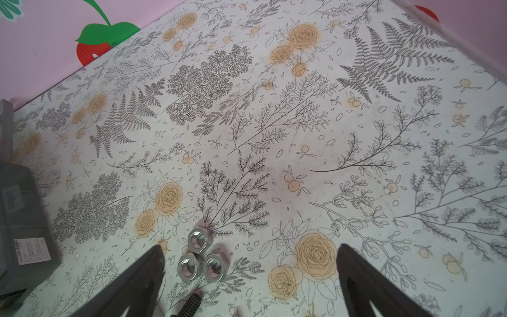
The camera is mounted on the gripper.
How should I move, left or right, to get my gripper in line with the floral table cover located at (298,126)?

Right.

How far ahead of your fingertips is the floral table cover located at (298,126), counting only the way the gripper faces?

15.0 centimetres.

How far is the silver nut located at (217,263) in front of your fingers, counting only the gripper's forward direction?

6.0 centimetres.

Figure out whether the silver nut located at (217,263) lies left or right of the hand.

Left.

Wrist camera view: which way, up or down, to aim the gripper at the floral table cover located at (298,126)?

Up.

